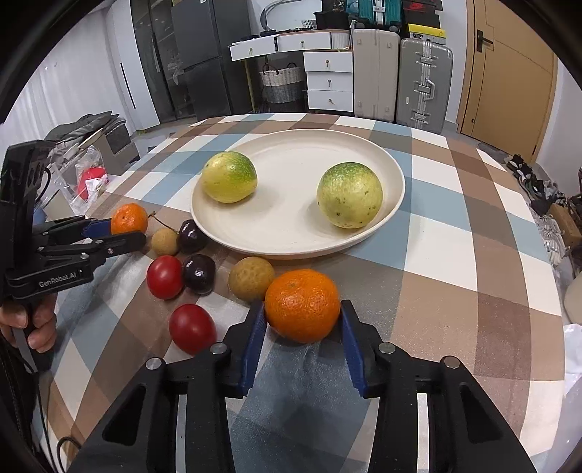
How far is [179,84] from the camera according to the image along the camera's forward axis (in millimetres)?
1868

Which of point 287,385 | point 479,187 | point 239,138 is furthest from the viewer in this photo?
point 239,138

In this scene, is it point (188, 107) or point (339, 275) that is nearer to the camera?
point (339, 275)

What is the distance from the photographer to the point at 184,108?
2.19 metres

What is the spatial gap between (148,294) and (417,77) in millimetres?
1877

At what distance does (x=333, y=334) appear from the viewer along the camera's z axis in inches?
5.53

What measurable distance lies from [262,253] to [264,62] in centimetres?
241.1

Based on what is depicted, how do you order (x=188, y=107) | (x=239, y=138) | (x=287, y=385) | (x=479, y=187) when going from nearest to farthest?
(x=287, y=385)
(x=479, y=187)
(x=239, y=138)
(x=188, y=107)

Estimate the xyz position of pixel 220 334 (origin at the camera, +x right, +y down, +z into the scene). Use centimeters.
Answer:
(-5.8, 6.0, 14.6)

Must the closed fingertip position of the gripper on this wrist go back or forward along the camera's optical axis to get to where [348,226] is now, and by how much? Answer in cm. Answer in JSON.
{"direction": "forward", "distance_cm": 4.7}

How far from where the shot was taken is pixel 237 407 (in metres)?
0.11

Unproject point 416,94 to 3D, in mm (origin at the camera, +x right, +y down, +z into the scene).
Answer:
(865, -1181, 1201)

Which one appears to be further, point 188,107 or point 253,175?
point 188,107

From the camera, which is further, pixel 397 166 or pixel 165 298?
pixel 397 166

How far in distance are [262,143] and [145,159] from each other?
34.3 centimetres

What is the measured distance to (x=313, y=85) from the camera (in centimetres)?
151.6

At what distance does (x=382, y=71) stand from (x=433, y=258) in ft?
5.79

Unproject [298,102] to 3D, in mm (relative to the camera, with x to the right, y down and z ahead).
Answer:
(-26, -1438, 1809)

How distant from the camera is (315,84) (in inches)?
59.35

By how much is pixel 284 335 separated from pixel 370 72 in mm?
1874

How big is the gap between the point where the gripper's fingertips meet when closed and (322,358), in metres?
0.03

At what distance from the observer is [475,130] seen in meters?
1.69

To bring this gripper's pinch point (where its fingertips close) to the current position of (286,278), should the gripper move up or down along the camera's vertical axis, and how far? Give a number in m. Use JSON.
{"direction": "up", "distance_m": 0.021}

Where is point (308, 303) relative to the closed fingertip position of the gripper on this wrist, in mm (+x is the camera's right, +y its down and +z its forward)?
(3, -10, -17)

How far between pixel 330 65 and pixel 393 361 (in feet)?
6.44

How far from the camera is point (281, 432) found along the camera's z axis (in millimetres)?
102

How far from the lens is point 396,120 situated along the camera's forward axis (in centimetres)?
146.2
